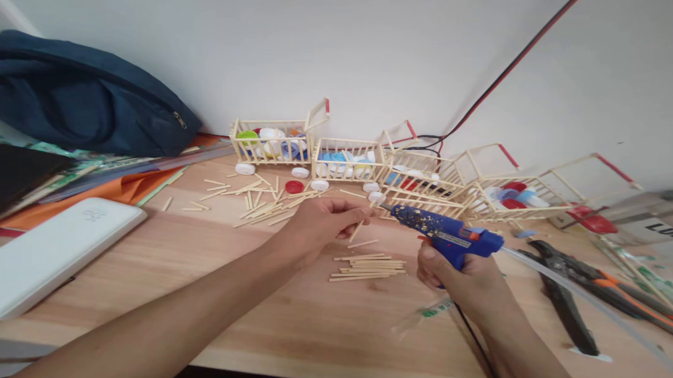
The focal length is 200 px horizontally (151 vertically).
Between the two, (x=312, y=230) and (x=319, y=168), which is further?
(x=319, y=168)

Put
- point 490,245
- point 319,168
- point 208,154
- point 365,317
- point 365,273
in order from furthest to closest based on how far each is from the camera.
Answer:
point 208,154 → point 319,168 → point 365,273 → point 365,317 → point 490,245

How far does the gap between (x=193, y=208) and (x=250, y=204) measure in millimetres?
78

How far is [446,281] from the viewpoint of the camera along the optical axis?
193 millimetres

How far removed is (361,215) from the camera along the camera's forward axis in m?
0.229

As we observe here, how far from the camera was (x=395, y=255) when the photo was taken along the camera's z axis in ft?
0.954

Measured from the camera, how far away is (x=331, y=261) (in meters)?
0.265

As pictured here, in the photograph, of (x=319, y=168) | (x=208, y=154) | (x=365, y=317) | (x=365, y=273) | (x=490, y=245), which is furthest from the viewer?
(x=208, y=154)

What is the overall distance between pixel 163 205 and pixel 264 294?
235 millimetres

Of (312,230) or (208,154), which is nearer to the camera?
(312,230)

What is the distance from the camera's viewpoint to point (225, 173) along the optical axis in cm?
34.5

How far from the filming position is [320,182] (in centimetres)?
33.8

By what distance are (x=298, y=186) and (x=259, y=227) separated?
0.113 m

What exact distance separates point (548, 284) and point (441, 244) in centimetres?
26.8

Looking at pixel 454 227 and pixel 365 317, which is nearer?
pixel 454 227

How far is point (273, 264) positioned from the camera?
0.165 metres

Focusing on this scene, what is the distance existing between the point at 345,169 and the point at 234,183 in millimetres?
191

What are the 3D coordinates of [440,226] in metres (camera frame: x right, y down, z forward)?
(0.102, 0.049, 0.195)

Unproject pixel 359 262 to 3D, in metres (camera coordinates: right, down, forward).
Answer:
(0.031, 0.135, 0.269)

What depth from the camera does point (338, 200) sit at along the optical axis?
24.4 cm

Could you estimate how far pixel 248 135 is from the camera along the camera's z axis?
304 mm

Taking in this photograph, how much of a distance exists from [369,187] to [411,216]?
165 millimetres

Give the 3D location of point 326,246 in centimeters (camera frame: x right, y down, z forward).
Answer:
(-1.5, 11.1, 28.2)
